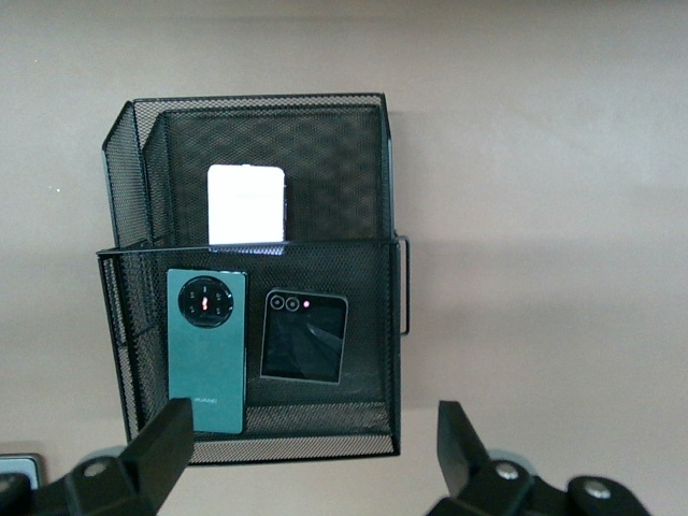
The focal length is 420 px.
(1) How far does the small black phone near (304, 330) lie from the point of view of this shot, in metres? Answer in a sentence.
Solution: In camera coordinates, the small black phone near (304, 330) has a depth of 0.364 m.
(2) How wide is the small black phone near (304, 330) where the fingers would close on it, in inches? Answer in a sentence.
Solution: The physical width of the small black phone near (304, 330) comes out to 2.8 in.
